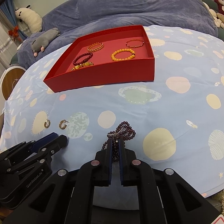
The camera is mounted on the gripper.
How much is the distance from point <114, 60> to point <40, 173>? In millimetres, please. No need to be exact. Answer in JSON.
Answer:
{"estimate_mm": 260}
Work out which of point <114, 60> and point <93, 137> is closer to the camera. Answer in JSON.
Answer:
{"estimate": "point <93, 137>"}
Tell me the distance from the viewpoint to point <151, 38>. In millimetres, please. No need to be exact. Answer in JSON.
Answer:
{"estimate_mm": 280}
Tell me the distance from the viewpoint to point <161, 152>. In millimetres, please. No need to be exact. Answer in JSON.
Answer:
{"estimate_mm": 121}
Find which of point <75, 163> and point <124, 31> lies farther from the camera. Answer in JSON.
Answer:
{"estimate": "point <124, 31>"}
